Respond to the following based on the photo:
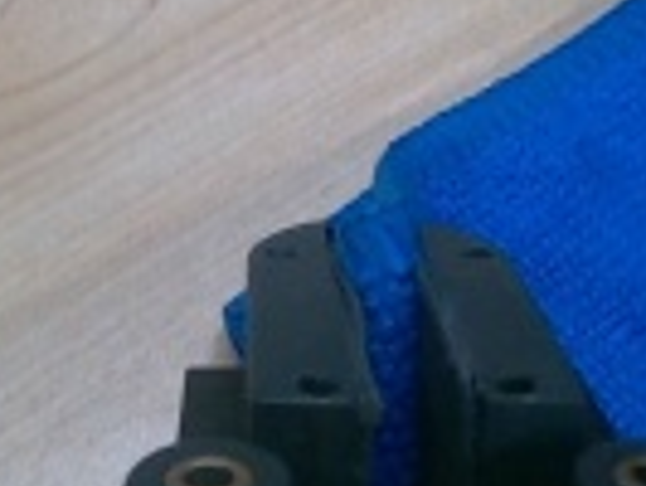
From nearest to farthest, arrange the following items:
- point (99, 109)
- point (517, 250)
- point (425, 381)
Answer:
point (425, 381) → point (517, 250) → point (99, 109)

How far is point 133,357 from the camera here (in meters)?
0.121

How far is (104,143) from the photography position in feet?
0.440

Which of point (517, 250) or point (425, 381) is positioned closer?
point (425, 381)

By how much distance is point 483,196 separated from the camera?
0.393 feet

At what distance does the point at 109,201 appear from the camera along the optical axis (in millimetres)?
130

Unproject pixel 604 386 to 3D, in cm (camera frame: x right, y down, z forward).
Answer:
(2.8, 1.4, 10.7)

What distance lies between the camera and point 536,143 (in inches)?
4.96

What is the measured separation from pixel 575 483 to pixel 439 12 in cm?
9.4

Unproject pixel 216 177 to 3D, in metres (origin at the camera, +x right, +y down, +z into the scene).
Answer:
(-0.014, -0.008, 0.134)

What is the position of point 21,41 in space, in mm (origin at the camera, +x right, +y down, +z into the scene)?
(-41, -27, 140)

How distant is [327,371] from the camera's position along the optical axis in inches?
3.15

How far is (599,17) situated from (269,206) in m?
0.052

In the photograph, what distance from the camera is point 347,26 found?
148mm

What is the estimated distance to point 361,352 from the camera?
84mm

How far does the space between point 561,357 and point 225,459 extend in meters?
0.027

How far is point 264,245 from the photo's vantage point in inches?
4.02

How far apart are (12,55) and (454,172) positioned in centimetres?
6.1

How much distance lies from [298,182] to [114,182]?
23 millimetres

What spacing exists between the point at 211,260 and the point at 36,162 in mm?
26

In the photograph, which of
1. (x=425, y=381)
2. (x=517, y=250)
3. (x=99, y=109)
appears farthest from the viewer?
(x=99, y=109)
